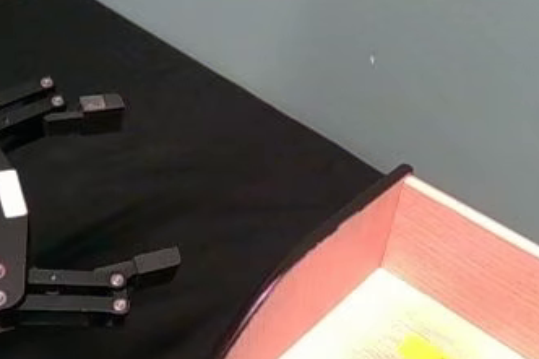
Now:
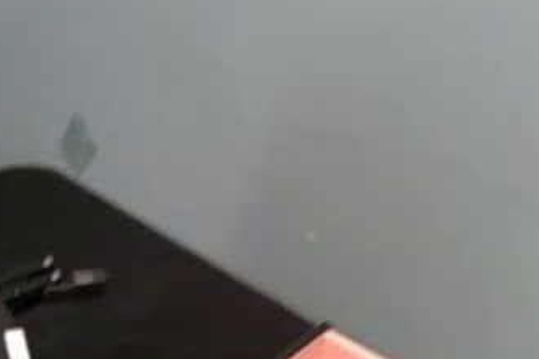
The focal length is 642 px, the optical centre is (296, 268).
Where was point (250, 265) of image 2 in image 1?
[298, 98]
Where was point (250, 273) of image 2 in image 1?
[298, 108]
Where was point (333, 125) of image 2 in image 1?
out of view
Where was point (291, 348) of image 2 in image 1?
[360, 199]
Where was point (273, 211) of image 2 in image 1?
[327, 30]
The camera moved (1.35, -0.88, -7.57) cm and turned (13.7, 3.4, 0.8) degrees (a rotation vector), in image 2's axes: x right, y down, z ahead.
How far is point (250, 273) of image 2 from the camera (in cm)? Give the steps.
Match in image 1: (298, 108)
Lens distortion: small
Without the rotation = (298, 108) rotated by (-13.7, -3.4, -0.8) degrees = (259, 265)
Disparity in x = 259 − 250 = 9 px, too small to triangulate
Depth by eye ≈ 62.5 cm
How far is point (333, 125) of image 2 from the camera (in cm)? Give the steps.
Match in image 1: out of view, so can't triangulate
Depth by eye ≈ 50.0 cm
